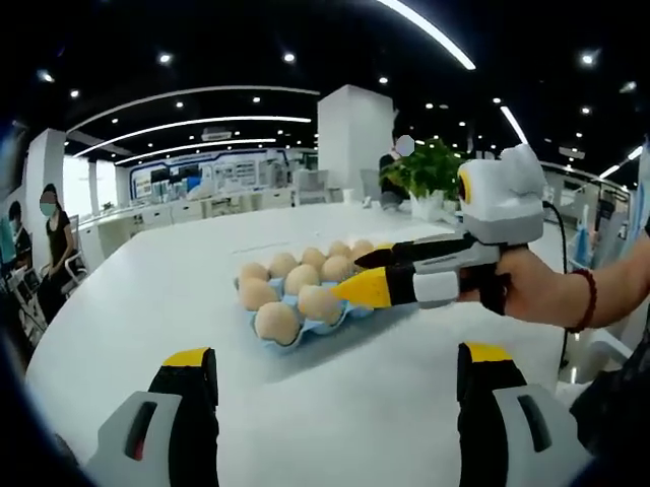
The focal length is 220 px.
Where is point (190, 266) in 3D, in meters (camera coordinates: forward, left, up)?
(0.390, 0.305, -0.038)

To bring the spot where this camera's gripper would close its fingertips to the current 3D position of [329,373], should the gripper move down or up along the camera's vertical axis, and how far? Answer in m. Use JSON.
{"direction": "down", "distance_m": 0.059}

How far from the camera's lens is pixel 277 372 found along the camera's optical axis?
0.165 m

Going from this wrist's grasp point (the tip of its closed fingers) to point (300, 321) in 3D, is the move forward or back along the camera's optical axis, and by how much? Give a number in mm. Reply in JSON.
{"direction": "forward", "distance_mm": 71}

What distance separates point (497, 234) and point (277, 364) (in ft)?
0.698

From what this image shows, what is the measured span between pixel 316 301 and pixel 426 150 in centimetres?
79.1

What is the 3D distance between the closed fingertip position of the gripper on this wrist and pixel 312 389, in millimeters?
71

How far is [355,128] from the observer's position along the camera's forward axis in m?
3.233

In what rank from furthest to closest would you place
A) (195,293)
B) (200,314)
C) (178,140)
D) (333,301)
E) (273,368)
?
(178,140), (195,293), (200,314), (333,301), (273,368)

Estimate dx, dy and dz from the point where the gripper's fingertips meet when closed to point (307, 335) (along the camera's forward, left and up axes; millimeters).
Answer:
(93, 25, -43)

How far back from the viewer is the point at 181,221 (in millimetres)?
2128

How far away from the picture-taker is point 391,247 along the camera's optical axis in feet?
0.744

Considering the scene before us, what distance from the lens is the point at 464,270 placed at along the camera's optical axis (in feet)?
0.467

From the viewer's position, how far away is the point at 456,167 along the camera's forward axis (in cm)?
74.7

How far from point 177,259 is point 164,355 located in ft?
1.153

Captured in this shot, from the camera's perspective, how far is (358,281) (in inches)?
6.73

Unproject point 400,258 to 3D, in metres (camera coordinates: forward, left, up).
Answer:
(0.213, -0.069, -0.010)

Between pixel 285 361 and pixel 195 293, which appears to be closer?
pixel 285 361

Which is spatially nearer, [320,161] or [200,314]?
[200,314]

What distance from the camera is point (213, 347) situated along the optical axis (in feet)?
0.609

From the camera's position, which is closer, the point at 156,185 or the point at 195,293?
the point at 195,293

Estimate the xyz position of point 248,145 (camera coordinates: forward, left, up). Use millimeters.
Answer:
(5624, 2540, 3104)

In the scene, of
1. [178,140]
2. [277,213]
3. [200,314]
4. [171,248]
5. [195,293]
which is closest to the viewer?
[200,314]

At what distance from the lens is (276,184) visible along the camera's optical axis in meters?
3.425

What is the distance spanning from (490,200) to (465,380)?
12.0 centimetres

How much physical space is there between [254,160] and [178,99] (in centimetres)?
324.4

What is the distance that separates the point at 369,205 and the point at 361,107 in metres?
3.039
